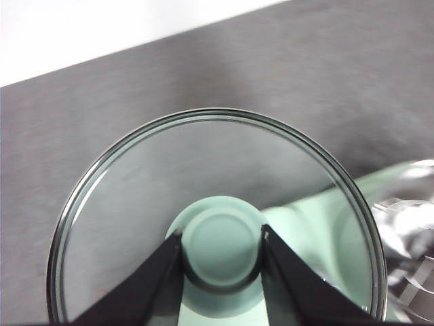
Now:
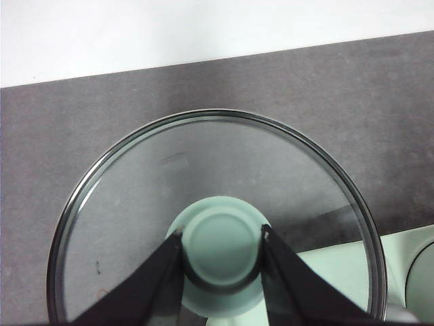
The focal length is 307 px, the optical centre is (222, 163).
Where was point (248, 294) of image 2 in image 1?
moved
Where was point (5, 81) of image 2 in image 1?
out of view
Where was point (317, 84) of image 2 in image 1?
[247, 54]
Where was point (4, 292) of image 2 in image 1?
out of view
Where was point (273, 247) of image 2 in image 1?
on the gripper
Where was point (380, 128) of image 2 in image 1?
[314, 89]
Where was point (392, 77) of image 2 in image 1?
[325, 35]
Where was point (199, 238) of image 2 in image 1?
moved
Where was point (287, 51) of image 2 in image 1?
[214, 25]
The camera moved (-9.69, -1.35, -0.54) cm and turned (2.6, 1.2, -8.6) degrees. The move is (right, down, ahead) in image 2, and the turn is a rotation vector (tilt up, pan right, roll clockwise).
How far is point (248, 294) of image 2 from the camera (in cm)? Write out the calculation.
Same point in image 1: it moved, so can't triangulate
Depth by eye ~ 10.4 cm
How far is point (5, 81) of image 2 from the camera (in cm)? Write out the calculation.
Same point in image 1: out of view, so can't triangulate
Depth by eye ~ 44.6 cm
